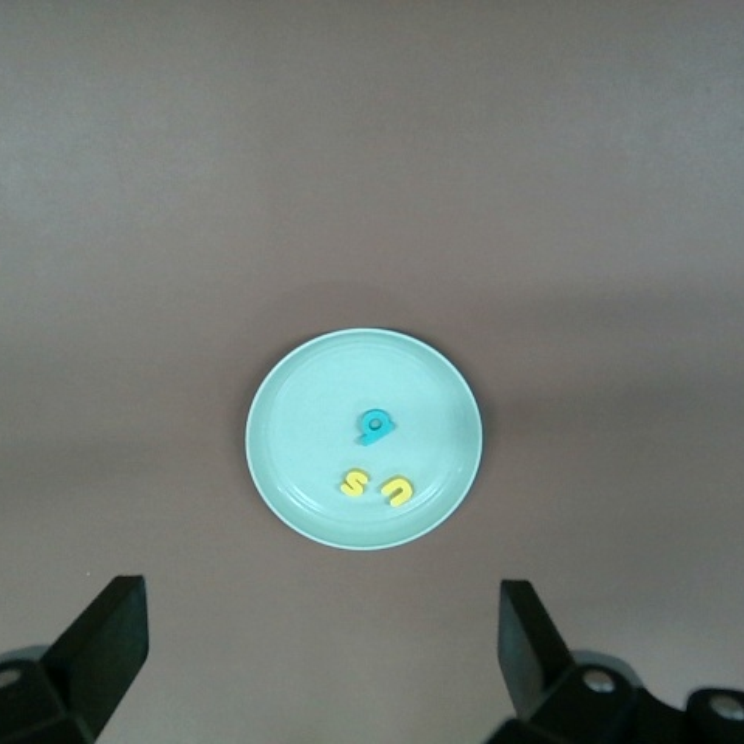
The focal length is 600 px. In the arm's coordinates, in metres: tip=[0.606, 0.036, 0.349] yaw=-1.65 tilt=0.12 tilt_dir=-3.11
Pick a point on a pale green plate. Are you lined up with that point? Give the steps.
Pale green plate: at (309, 464)
Spot straight below the gripper: (345, 350)
Gap right in the picture ≈ -0.033 m
Gap up in the picture ≈ -0.104 m
Picture right, in the arm's axes = (cos(yaw), sin(yaw)) = (cos(-1.65), sin(-1.65)) = (-0.079, -0.997)
Picture up, in the arm's axes = (-sin(yaw), cos(yaw)) = (0.997, -0.079)
Move = gap right · picture right + gap up · picture up = -0.033 · (-0.079, -0.997) + (-0.104) · (0.997, -0.079) = (-0.101, 0.041) m
Target = tip + move = (0.606, 0.036) + (-0.101, 0.041) = (0.505, 0.077) m
Distance to move = √((-0.101)² + 0.041²) = 0.109 m
Lined up (within 0.02 m)? 0.109 ≥ 0.02, so no
